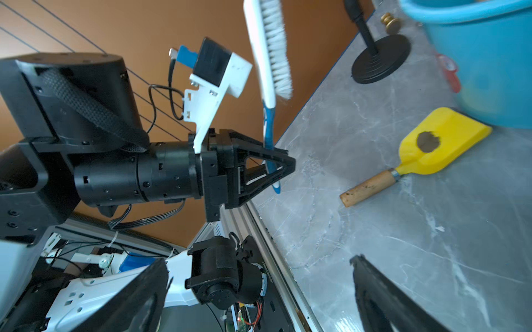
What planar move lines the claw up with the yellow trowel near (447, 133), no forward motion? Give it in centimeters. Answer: 25.3cm to the right / 0.8cm up
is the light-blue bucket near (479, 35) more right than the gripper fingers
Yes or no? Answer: yes
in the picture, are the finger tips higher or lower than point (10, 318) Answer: higher
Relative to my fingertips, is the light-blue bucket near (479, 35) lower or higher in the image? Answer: higher
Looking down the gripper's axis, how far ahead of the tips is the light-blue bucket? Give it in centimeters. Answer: 12.2cm
